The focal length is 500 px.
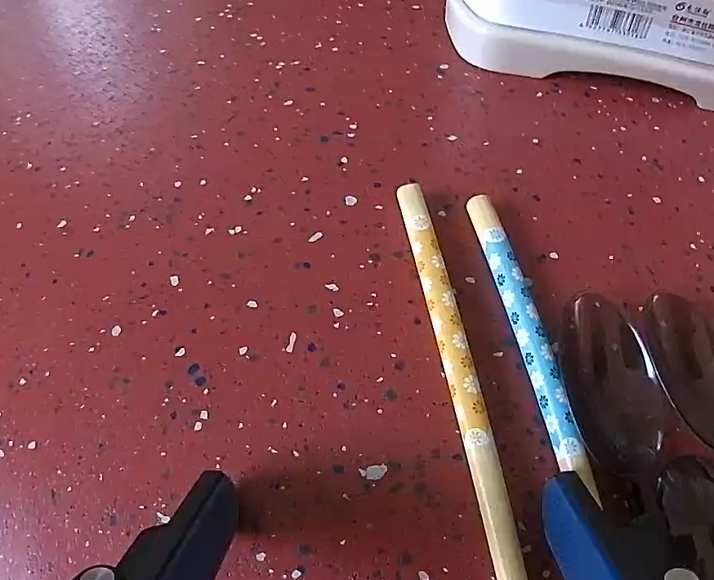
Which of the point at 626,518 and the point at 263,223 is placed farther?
the point at 263,223

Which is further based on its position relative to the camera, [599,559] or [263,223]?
[263,223]

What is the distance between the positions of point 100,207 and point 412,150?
11.7 cm

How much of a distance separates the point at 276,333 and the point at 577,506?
0.297 ft

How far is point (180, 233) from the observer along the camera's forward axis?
0.161 m

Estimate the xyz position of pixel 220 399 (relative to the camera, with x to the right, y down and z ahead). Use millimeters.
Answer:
(-38, 29, 132)

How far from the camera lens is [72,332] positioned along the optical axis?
0.146m

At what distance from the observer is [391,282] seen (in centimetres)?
14.7

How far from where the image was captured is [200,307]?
0.146 meters

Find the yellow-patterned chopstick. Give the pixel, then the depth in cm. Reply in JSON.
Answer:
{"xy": [449, 327], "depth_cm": 13.4}

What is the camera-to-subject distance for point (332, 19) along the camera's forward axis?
0.224 m

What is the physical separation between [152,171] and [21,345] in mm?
79

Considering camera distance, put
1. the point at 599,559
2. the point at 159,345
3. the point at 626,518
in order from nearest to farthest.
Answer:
the point at 599,559
the point at 626,518
the point at 159,345

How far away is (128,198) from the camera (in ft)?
0.563

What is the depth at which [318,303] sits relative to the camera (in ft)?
0.474

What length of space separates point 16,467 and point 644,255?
21.3cm

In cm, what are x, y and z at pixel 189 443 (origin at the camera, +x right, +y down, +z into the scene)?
(-4.6, 4.0, 12.6)

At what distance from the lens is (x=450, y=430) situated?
124 millimetres
